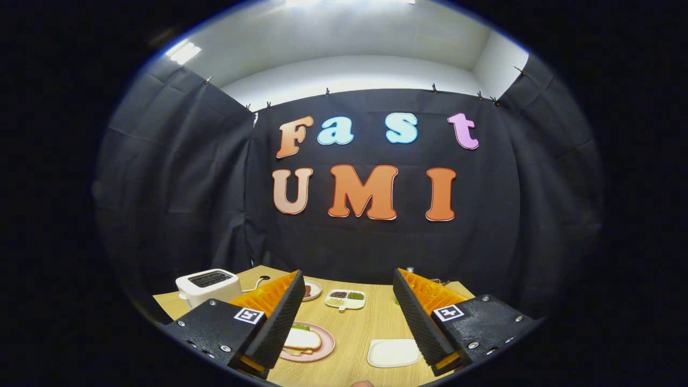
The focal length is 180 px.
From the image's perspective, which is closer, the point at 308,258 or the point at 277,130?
the point at 308,258

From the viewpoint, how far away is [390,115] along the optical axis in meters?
1.038

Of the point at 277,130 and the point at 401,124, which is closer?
the point at 401,124

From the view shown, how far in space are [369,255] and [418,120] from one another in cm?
102.1

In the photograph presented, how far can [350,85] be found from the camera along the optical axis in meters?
1.257

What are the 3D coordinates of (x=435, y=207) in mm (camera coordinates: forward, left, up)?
(875, -467, -41)

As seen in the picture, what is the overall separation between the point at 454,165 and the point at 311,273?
1.153m

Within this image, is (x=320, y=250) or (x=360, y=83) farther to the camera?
(x=360, y=83)

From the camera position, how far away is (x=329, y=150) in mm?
1084

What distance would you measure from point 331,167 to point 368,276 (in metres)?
0.762

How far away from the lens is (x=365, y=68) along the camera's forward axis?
137.4 centimetres

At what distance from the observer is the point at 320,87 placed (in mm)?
1347

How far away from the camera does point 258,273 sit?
80.4 cm

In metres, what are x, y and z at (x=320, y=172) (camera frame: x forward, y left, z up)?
(1.065, 0.177, 0.196)

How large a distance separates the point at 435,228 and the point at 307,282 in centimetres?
73.5

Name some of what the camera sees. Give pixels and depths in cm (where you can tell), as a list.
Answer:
- white toaster [208, 286]
- small white divided dish [345, 300]: 61.1 cm
- pink plate [322, 349]
- light wooden table [357, 330]: 41.1 cm
- cord [258, 285]
- small round dish [314, 292]: 66.9 cm

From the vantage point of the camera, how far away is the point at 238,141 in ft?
3.965

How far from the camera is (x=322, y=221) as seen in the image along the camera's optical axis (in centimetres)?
101.8
